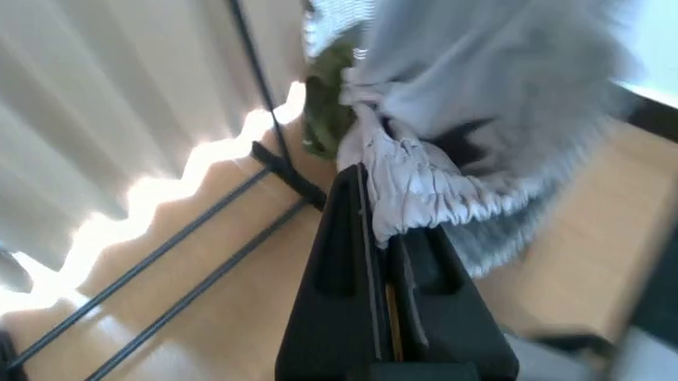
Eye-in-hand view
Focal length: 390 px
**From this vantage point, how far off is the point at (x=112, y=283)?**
97.4 cm

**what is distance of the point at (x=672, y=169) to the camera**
93.9 cm

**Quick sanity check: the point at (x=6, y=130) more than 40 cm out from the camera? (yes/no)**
yes

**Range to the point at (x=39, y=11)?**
71.5 cm

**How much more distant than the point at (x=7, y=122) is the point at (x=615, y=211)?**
12.7 cm

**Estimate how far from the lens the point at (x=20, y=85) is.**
76.2 cm

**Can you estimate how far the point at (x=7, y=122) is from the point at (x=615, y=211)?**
128.2 cm

